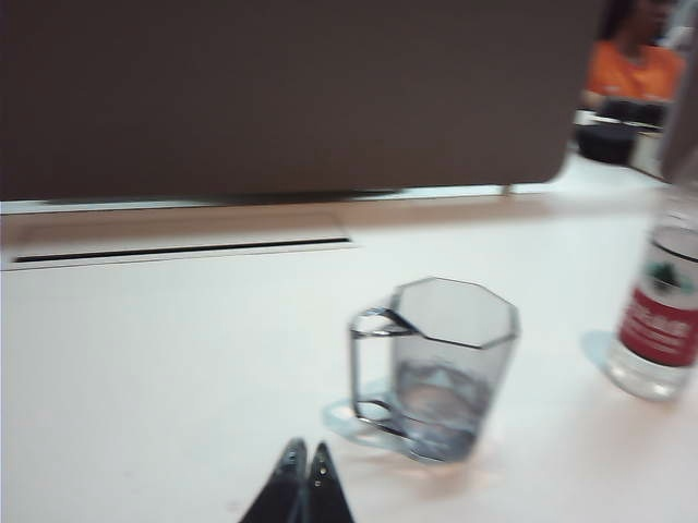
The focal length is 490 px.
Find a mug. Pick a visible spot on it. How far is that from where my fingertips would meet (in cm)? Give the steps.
Where the fingertips would meet: at (309, 461), depth: about 9.5 cm
Mug: at (444, 366), depth: about 29.0 cm
Forward = object depth - fingertip depth = 29.0 - 9.5 = 19.5 cm
Right of the fingertips: about 6.0 cm
Down from the fingertips: about 2.3 cm
Straight-line distance = sqrt(forward^2 + right^2 + down^2) = sqrt(19.5^2 + 6.0^2 + 2.3^2) = 20.5 cm
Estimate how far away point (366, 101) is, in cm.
68.5
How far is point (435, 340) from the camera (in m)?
0.283
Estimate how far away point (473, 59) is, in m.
0.700
